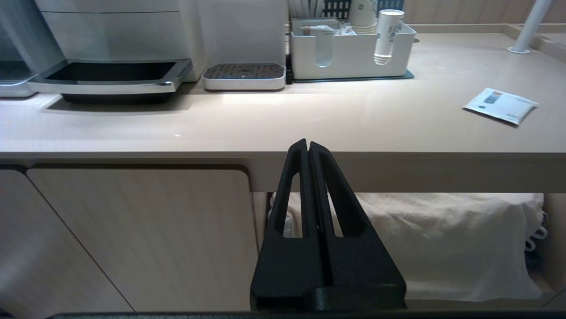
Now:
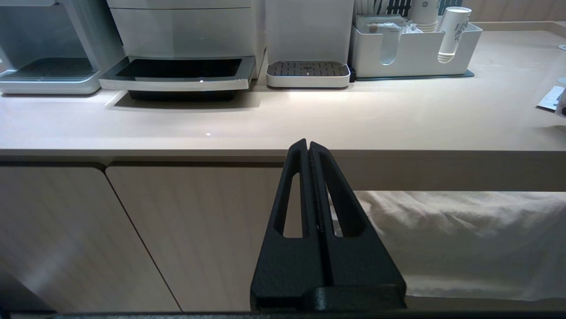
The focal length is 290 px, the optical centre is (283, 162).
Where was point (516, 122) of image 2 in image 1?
[438, 123]
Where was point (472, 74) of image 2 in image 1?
[412, 76]
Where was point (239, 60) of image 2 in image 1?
[173, 63]
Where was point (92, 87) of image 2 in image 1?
[27, 91]
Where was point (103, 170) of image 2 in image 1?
[24, 172]
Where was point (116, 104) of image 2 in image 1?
[49, 107]
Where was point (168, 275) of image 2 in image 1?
[114, 277]
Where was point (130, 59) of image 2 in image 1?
[68, 62]
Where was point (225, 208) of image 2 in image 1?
[153, 210]
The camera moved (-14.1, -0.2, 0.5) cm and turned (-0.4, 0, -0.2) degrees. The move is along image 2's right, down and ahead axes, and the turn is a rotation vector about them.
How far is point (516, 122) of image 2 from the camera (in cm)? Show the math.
In image 1: (438, 123)
Lens distortion: small
Corrected for the turn = (438, 123) rotated by (0.4, 0, 0.2) degrees = (438, 121)
Disparity in x = 438 - 516 = -78 px
Pixels from centre = 438 - 283 = 155 px
Depth = (focal length * move right - pixels from centre * move ahead) / disparity = (290 * (-14.1) - 155 * 0.5) / (-78) = (-4089 - 77.5) / (-78) = -4166.5 / (-78) = 53.4 cm
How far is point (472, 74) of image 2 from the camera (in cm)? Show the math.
In image 1: (412, 76)
Lens distortion: small
Corrected for the turn = (412, 76) rotated by (0.4, 0, 0.2) degrees = (413, 74)
Disparity in x = 413 - 472 = -59 px
Pixels from centre = 413 - 283 = 130 px
Depth = (focal length * move right - pixels from centre * move ahead) / disparity = (290 * (-14.1) - 130 * 0.5) / (-59) = (-4089 - 65) / (-59) = -4154 / (-59) = 70.4 cm
